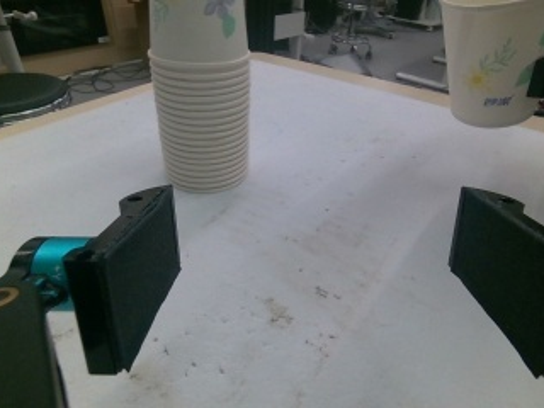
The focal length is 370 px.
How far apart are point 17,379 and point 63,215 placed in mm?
256

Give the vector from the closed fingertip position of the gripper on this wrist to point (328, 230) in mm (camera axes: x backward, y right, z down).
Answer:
(-155, 29, 12)

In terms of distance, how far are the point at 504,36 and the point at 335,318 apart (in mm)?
183

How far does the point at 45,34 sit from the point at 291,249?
2643 millimetres

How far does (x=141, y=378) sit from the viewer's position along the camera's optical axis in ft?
0.57

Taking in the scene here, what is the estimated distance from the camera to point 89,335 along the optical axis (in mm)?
69

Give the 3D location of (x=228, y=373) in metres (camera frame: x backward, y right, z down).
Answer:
(-0.178, -0.021, 0.082)

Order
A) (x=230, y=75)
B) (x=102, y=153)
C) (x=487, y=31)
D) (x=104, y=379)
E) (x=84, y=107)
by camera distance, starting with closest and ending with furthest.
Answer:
(x=104, y=379) → (x=487, y=31) → (x=230, y=75) → (x=102, y=153) → (x=84, y=107)

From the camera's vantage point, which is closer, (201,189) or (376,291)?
(376,291)

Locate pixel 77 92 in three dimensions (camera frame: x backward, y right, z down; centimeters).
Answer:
(-215.5, -112.4, -64.4)

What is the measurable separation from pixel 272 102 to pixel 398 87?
0.817 ft

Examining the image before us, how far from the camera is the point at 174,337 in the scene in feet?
0.63

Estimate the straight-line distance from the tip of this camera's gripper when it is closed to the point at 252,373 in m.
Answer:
0.10

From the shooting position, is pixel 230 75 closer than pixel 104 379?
No

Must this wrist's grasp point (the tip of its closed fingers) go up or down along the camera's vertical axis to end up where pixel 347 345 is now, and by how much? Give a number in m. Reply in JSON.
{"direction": "down", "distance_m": 0.067}

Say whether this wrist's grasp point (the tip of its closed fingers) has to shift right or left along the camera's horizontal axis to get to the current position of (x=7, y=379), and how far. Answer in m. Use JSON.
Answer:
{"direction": "left", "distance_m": 0.045}

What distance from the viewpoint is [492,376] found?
0.593ft

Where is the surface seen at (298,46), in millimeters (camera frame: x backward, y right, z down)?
(-2746, 199, -1175)

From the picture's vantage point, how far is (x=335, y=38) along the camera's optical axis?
3350mm

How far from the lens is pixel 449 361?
0.613 ft

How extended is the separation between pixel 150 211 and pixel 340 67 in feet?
6.64

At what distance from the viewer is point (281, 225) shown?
0.888 feet

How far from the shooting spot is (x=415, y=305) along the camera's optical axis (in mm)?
215

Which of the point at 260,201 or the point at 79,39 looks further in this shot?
the point at 79,39

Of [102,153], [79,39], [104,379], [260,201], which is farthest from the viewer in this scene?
[79,39]

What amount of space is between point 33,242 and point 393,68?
310.2cm

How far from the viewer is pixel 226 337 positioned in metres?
0.19
